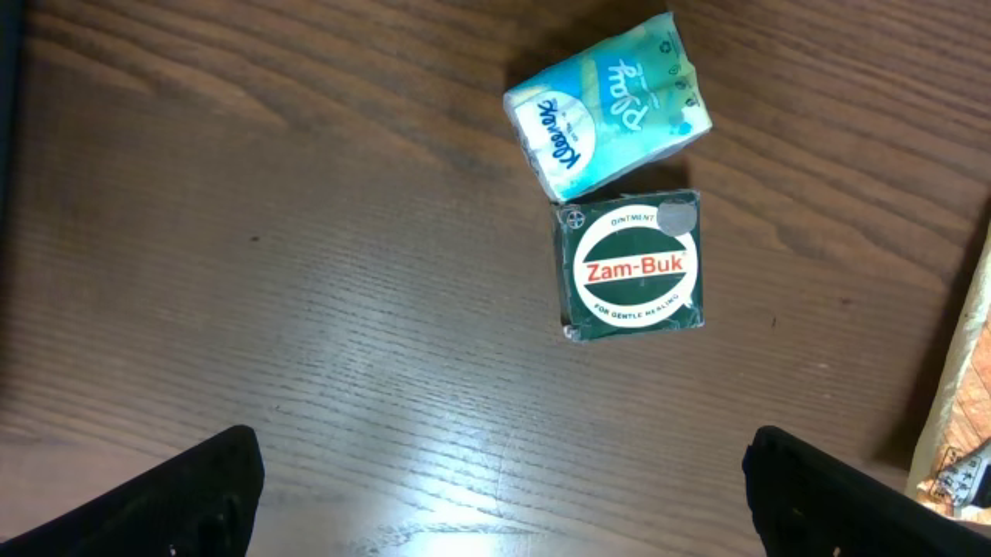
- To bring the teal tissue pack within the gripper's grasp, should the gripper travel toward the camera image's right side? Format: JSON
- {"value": "yes"}
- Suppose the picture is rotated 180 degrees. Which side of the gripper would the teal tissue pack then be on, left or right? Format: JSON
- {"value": "left"}
